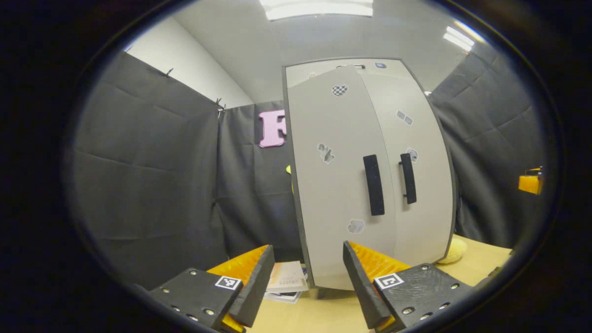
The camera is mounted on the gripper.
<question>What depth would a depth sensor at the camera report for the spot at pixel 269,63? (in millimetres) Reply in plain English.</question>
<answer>It's 1958mm away.</answer>
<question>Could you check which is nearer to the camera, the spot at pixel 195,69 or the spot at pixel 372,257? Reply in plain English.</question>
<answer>The spot at pixel 372,257 sits closer.</answer>
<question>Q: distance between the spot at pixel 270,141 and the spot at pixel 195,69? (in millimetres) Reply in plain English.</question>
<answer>roughly 1542mm</answer>
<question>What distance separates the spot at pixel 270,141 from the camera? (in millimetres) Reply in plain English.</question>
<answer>I'd estimate 1141mm.</answer>
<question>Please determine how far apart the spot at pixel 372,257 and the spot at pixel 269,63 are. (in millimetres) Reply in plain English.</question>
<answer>That's roughly 2714mm.</answer>
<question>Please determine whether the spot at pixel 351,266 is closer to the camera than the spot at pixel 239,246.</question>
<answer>Yes.</answer>
